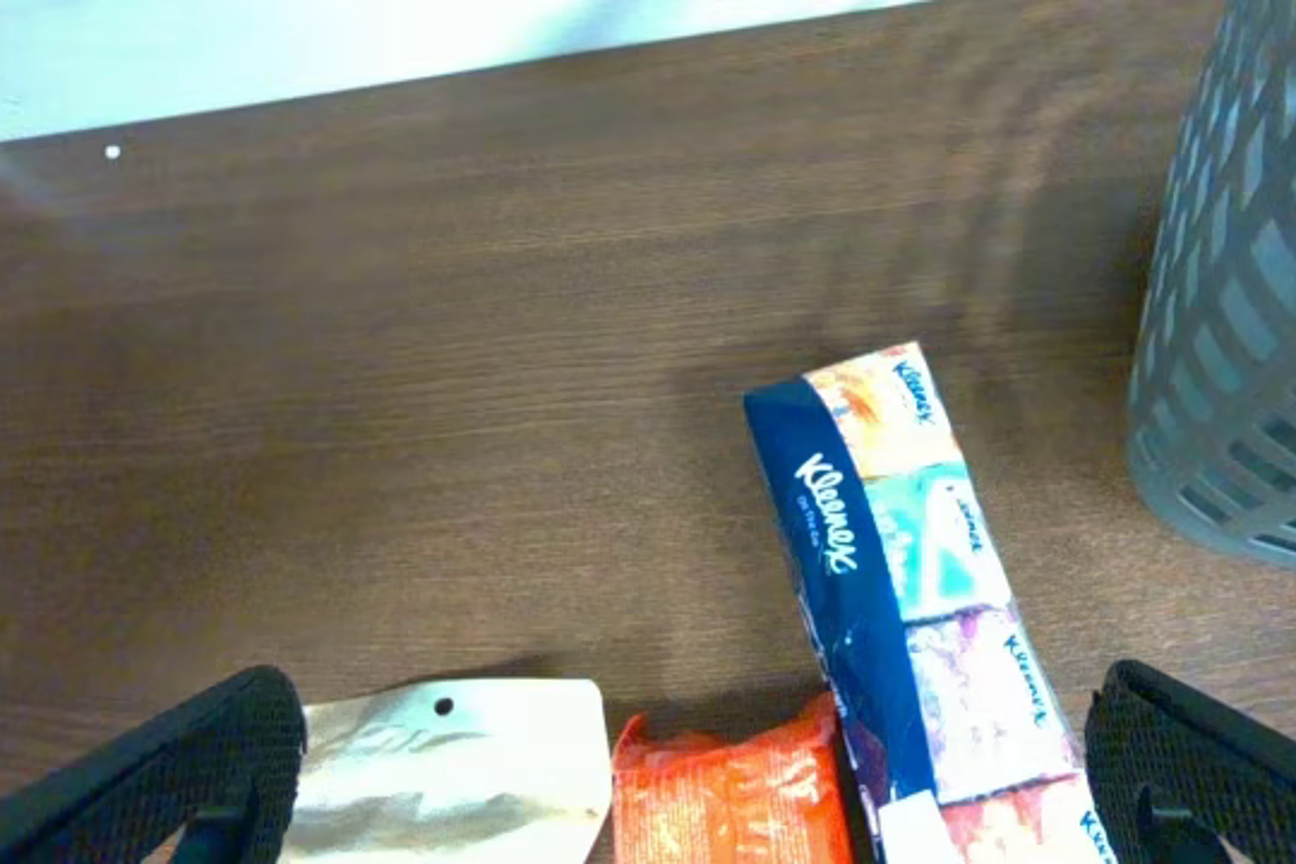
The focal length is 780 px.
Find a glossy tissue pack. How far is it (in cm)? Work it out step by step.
Location: (963, 754)
Edge pixels: (822, 666), (1010, 599)
Apparent span = sqrt((1010 - 822)^2 + (666 - 599)^2) = 200 px
Physical span ≈ 6.7 cm
Distance = focal length * physical span / apparent span = 780 * 6.7 / 200 = 26.1 cm
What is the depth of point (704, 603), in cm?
33.0
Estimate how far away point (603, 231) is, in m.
0.42
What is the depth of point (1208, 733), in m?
0.08
